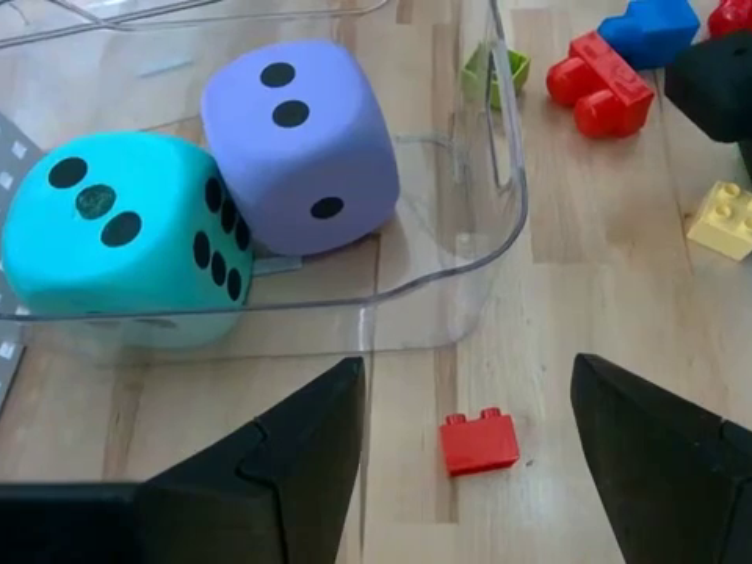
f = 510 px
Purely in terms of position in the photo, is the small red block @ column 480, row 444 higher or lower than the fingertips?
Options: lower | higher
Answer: lower
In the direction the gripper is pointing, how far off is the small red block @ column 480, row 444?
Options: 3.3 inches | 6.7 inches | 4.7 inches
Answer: 3.3 inches
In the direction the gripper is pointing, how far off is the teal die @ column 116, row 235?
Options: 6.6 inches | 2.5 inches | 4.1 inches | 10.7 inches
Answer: 4.1 inches
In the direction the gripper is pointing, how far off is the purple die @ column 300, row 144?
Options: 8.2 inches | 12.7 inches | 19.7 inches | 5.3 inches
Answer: 5.3 inches
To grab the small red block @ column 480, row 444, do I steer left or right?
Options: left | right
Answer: right
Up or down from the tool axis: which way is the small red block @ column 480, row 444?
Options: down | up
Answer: down
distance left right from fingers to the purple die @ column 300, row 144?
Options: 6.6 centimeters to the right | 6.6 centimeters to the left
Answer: 6.6 centimeters to the left
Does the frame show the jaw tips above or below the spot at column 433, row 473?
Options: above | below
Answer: above
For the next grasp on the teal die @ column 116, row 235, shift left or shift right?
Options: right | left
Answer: left
